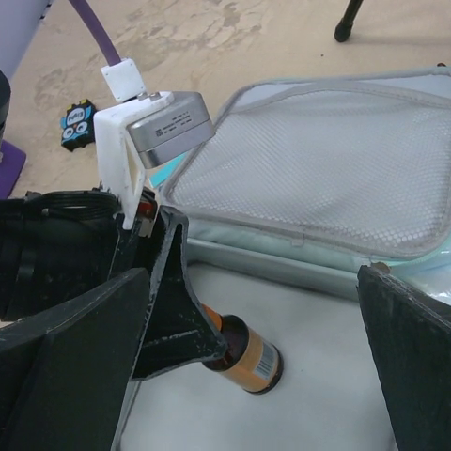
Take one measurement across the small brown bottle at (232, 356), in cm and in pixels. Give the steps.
True size ~ 3.9 cm
Opposite edges: (222, 374), (249, 328)
Size in the image = sqrt((249 - 222)**2 + (374 - 328)**2) = 53 px
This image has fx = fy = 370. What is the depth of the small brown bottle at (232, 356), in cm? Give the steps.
Depth = focal length * true size / size in the image = 370 * 3.9 / 53 = 27.2 cm
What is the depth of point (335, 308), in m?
0.327
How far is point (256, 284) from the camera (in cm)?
35.8
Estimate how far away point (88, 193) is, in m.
0.181
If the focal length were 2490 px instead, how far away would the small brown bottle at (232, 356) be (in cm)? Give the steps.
Depth = focal length * true size / size in the image = 2490 * 3.9 / 53 = 183.2 cm
